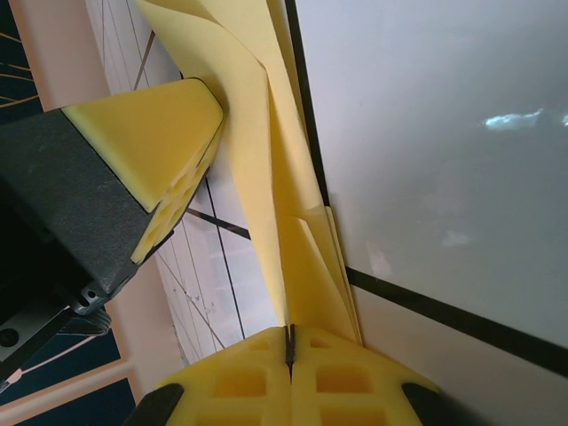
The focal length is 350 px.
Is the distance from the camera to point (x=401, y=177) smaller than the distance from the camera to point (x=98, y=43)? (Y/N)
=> Y
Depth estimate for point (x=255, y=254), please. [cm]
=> 13.1
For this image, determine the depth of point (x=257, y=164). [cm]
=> 9.7
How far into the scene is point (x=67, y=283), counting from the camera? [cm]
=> 11.8
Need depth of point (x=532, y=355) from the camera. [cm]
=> 4.4
